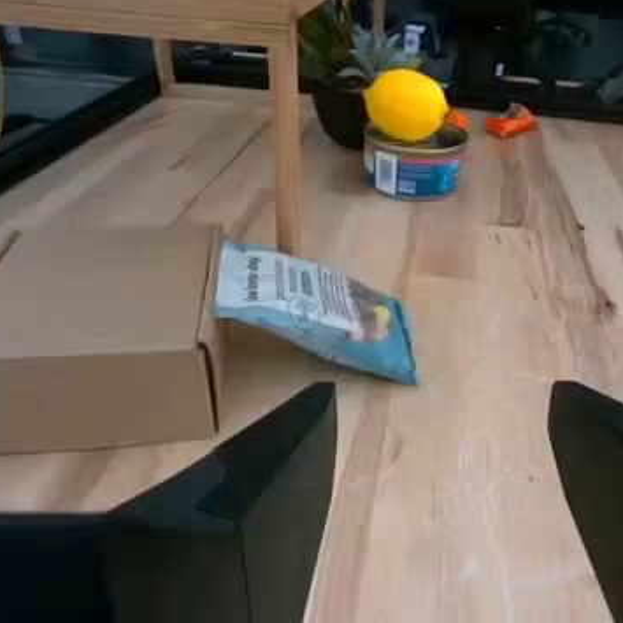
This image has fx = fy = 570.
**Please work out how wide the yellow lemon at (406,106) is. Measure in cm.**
6.1

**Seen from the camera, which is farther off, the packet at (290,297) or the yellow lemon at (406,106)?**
yellow lemon

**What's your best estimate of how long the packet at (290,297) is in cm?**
10.1

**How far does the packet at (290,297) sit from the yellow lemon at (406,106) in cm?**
24.0

